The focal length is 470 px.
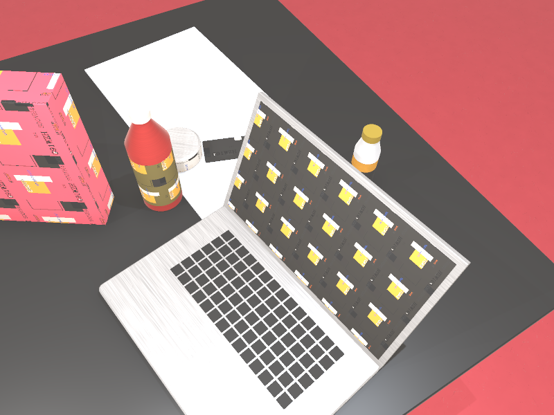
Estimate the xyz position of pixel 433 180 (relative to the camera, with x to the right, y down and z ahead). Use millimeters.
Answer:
(283, -49, 851)

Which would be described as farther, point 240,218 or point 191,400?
point 240,218

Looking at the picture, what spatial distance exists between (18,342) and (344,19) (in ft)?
6.625

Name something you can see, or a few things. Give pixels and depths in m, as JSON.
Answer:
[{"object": "bottle", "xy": [368, 151], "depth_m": 0.743}, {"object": "card", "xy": [222, 149], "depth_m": 0.876}, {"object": "laptop", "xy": [283, 282], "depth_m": 0.709}]

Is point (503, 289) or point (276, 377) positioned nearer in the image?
point (276, 377)

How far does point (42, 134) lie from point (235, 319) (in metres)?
0.357

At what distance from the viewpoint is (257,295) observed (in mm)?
695

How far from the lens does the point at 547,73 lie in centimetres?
203.0

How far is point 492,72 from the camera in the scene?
2.026 m

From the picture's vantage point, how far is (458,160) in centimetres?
172.9

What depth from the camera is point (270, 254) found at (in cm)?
73.6

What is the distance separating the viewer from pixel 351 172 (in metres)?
0.580

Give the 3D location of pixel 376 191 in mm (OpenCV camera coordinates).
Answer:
(118, -19, 561)

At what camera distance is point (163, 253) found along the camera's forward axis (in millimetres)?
732

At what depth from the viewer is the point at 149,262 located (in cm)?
72.2

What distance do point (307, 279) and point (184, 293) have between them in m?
0.182

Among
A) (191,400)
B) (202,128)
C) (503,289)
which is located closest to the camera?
(191,400)

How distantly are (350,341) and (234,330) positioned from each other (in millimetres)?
163
